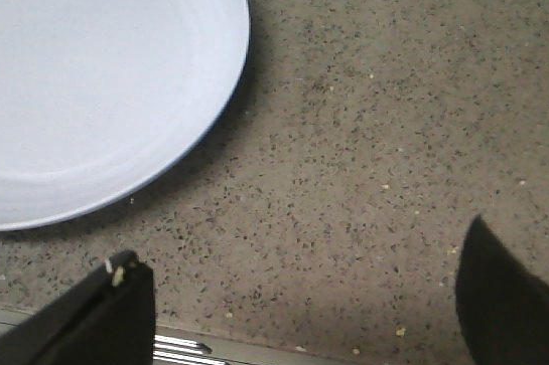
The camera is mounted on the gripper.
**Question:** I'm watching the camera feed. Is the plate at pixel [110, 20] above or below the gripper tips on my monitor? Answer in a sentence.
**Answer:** In the picture, the plate at pixel [110, 20] is above the gripper tips.

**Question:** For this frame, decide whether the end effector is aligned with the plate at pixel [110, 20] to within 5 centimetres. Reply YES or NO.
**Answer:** NO

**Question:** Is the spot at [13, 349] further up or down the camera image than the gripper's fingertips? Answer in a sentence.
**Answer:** In the camera image, the spot at [13, 349] appears further down.

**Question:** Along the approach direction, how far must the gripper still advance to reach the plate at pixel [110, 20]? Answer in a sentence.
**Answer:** The approach depth from the fingertips to the plate at pixel [110, 20] is about 221 millimetres.

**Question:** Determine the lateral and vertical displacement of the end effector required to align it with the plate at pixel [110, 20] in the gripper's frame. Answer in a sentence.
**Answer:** To center the plate at pixel [110, 20] on the tool axis, the gripper moves 118 millimetres left and 36 millimetres up.

